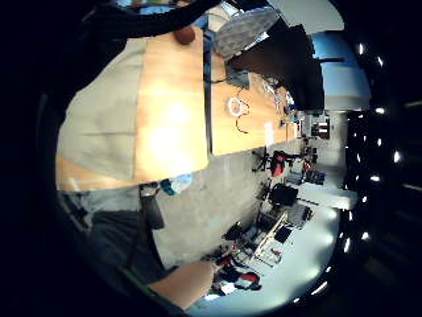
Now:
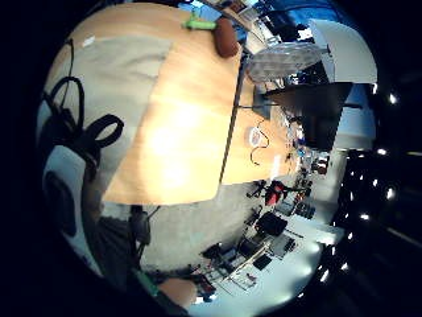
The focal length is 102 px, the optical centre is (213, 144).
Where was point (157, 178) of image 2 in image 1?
[151, 155]
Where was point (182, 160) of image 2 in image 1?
[168, 136]
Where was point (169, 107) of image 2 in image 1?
[148, 97]
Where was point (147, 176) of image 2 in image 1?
[142, 155]
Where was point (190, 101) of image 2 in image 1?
[164, 87]
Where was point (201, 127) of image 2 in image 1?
[178, 106]
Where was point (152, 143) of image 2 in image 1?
[141, 127]
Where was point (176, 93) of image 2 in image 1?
[151, 84]
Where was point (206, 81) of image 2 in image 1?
[174, 68]
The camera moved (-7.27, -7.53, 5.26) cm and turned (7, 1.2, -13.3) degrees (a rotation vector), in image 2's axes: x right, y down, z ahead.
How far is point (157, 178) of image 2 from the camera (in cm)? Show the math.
In image 1: (151, 155)
Lens distortion: too large to triangulate
Depth by eye ≈ 27.1 cm
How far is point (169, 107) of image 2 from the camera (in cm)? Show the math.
In image 1: (148, 97)
Lens distortion: too large to triangulate
Depth by eye ≈ 27.6 cm
